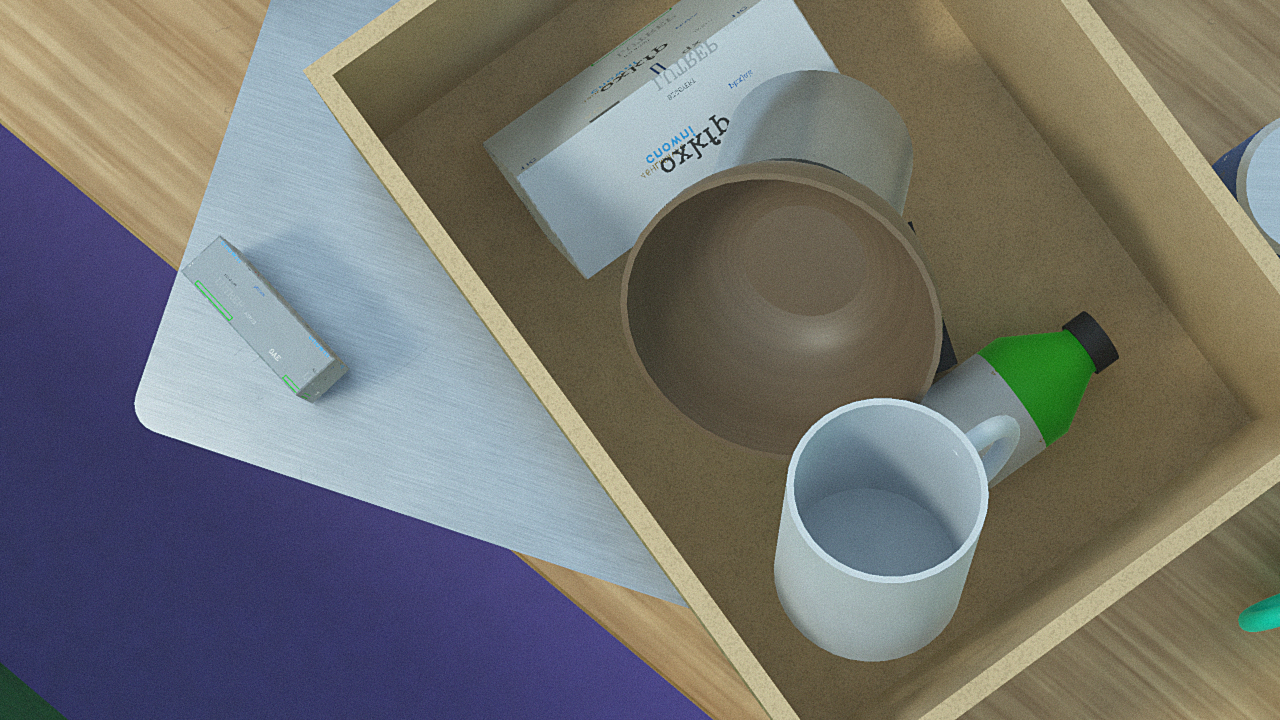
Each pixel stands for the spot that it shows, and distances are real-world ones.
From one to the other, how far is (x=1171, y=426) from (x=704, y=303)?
28.7 cm

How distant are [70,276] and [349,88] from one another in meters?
1.008

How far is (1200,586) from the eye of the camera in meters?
1.487

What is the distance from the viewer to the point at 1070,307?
1.491 meters

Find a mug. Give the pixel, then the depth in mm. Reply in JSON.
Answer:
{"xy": [883, 521], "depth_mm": 1338}

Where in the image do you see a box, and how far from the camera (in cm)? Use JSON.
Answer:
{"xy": [265, 320], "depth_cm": 141.8}

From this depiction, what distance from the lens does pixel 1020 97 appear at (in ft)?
4.856

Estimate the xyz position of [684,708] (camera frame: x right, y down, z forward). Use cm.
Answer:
(3.5, 27.3, 226.1)

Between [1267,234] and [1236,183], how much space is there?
0.095ft

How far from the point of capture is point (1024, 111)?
1493 millimetres

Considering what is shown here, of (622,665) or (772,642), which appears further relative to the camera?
(622,665)

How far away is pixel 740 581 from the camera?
58.31 inches

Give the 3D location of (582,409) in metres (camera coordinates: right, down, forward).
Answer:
(-0.030, 0.025, 1.487)

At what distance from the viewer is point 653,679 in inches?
89.09

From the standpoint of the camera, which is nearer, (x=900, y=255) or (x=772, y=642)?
(x=900, y=255)

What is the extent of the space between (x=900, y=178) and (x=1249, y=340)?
0.614ft

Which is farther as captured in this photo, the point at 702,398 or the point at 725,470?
the point at 725,470

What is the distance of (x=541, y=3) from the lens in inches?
56.92

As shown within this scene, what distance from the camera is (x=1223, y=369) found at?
1468 mm
